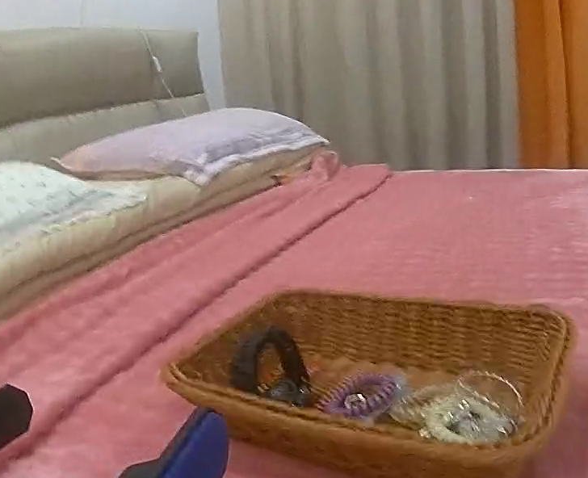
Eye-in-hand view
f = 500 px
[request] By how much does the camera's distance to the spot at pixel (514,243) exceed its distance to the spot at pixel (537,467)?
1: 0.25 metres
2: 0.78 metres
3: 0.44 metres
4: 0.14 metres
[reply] 3
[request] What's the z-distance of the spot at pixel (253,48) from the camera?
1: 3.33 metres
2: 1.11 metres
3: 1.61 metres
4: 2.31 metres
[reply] 4
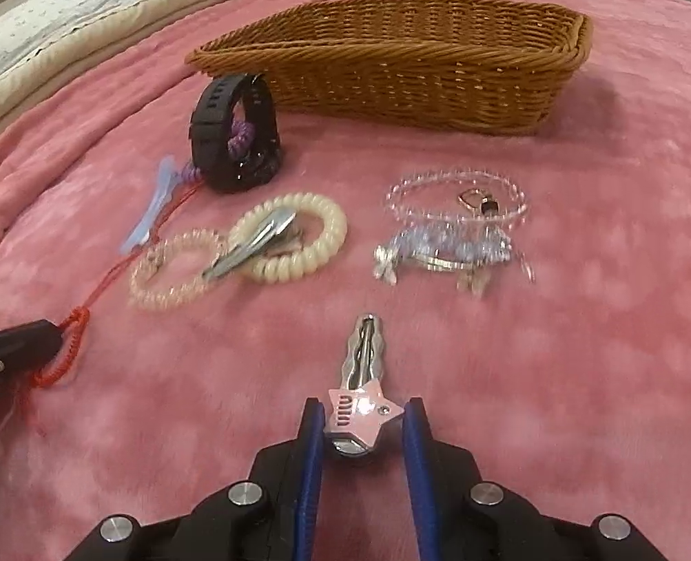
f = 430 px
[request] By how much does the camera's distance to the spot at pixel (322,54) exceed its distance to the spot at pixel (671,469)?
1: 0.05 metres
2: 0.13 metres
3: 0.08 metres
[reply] 2
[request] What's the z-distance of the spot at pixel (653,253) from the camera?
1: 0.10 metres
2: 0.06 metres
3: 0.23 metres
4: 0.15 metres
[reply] 4
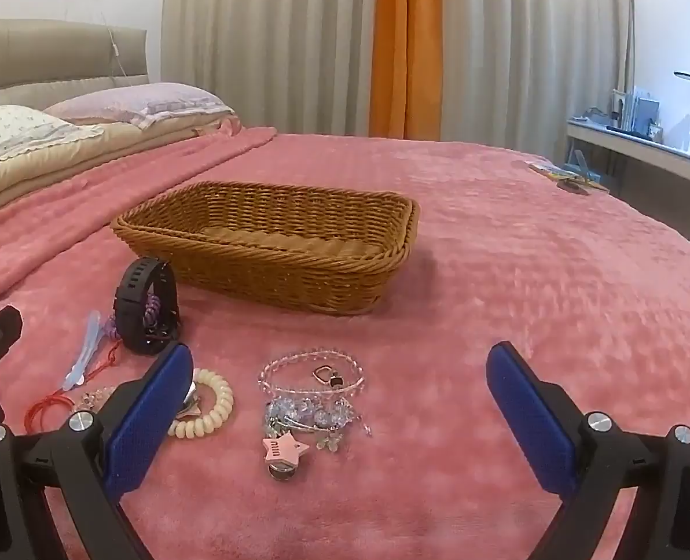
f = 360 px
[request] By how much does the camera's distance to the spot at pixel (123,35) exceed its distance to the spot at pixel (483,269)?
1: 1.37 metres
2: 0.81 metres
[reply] 2
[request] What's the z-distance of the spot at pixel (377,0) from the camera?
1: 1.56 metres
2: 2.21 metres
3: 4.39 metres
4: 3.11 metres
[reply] 1
